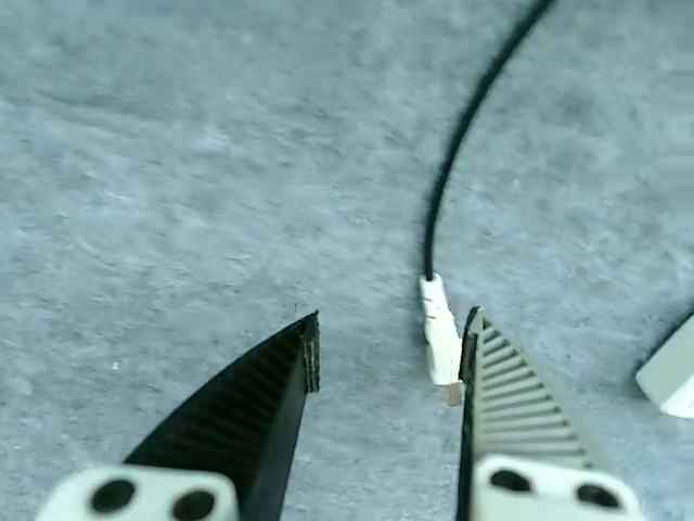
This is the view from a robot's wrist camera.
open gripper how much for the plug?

The plug measures 0.4 inches across.

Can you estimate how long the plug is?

Measured end to end, the plug is approximately 1.7 inches.

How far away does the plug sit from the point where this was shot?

Along the camera's viewing axis, the plug is 7.0 inches out.

